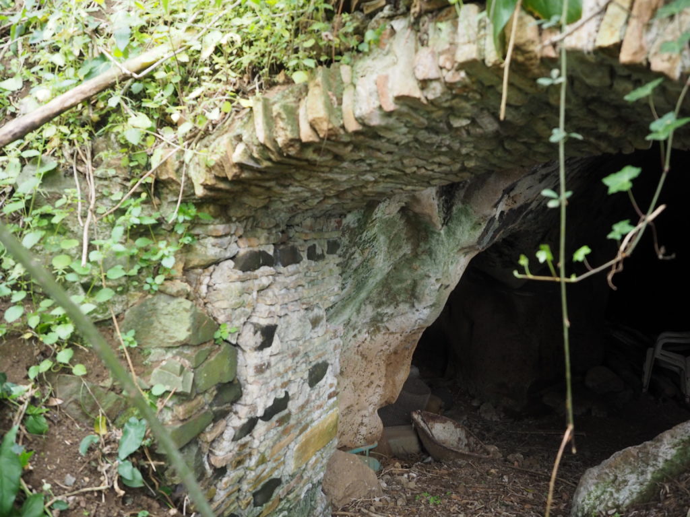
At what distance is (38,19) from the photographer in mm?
2211

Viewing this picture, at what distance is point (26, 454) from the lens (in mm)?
1717

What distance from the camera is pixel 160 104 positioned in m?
2.03

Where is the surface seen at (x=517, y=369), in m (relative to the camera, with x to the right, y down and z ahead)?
(1.88, 1.22, 5.69)

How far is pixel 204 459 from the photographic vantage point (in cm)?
224

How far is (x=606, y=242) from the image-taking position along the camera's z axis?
5430mm

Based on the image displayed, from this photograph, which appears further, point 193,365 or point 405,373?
point 405,373

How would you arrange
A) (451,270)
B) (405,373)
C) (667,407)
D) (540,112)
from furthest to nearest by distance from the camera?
(667,407)
(405,373)
(451,270)
(540,112)

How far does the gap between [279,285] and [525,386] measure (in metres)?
4.08

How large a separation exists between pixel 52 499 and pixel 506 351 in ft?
15.9

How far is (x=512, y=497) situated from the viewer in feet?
12.8

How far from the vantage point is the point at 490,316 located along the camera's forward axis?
5.75m

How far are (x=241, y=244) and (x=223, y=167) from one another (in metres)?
0.49

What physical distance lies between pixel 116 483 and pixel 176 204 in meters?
1.06

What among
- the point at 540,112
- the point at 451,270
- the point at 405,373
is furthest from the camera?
the point at 405,373

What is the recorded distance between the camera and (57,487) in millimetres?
1765

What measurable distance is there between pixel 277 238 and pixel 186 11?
40.5 inches

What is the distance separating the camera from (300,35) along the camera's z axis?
5.90 feet

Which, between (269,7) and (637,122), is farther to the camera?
(269,7)

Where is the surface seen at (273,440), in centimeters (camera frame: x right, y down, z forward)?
(-35, 90, 258)

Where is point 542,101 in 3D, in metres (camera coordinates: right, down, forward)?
(0.56, -0.45, 1.49)

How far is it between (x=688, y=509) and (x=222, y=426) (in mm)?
2201

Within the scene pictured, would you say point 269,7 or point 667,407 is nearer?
point 269,7
